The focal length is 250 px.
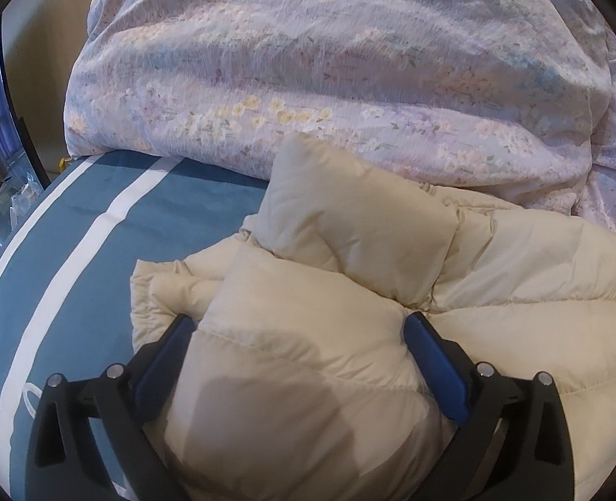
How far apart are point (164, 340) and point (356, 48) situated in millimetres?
184

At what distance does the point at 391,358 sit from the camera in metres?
0.094

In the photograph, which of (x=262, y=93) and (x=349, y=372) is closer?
(x=349, y=372)

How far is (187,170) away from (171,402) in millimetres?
182

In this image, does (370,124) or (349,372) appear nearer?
(349,372)

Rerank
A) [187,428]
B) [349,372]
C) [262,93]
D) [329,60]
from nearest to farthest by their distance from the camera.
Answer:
[187,428]
[349,372]
[329,60]
[262,93]

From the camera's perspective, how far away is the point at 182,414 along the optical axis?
0.068 meters

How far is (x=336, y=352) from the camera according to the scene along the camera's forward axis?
0.289 ft

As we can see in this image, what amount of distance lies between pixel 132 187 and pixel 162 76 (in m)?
0.098

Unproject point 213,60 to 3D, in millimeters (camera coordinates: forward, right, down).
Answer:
(136, -67, -137)

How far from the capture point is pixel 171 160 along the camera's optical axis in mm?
201

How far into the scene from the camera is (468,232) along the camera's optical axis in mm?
108

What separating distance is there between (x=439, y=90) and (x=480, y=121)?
0.037 m

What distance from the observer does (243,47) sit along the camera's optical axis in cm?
12.8

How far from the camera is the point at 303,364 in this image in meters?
0.084

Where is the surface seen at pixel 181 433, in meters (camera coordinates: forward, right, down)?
(0.062, -0.043, 0.063)

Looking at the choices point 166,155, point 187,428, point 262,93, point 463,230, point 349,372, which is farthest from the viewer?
point 166,155

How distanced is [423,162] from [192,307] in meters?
0.152

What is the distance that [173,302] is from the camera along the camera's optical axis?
99mm

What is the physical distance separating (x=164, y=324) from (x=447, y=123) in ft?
0.650

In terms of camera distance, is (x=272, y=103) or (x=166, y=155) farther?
(x=166, y=155)

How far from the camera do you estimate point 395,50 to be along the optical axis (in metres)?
0.114

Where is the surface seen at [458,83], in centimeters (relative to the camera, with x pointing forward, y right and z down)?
(11.8, 9.9, -10.9)
